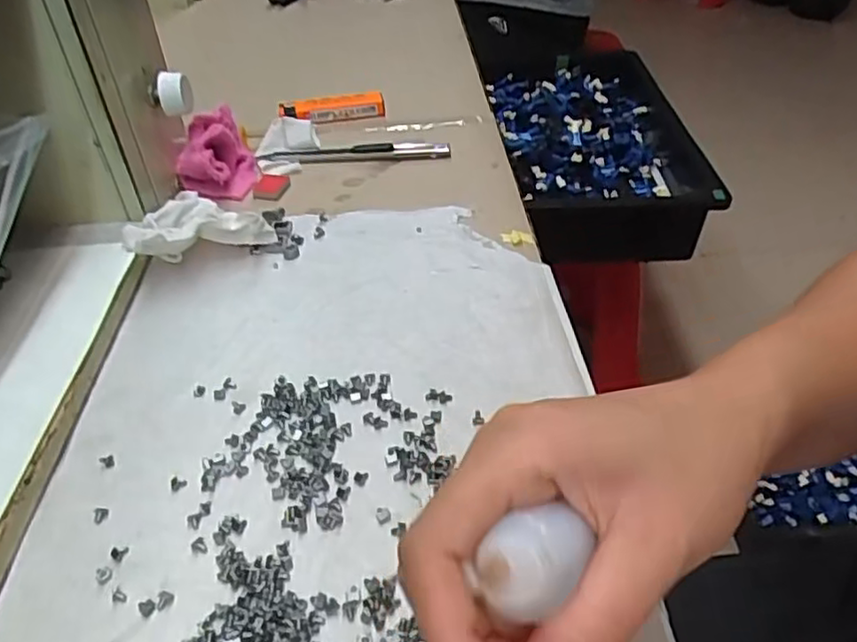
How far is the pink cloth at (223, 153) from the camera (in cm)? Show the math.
Endpoints: (222, 105), (221, 200)
Actual size ≈ 6.1 cm
Apparent size = √((222 - 221)² + (200 - 105)²) = 95 px
Focal length ≈ 680 px
Depth = focal length · actual size / apparent size = 680 · 6.1 / 95 = 43.7 cm
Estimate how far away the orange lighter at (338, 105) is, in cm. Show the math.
Endpoints: (279, 114), (384, 103)
Actual size ≈ 8.1 cm
Apparent size = √((384 - 279)² + (114 - 103)²) = 106 px
Depth = focal length · actual size / apparent size = 680 · 8.1 / 106 = 52.0 cm
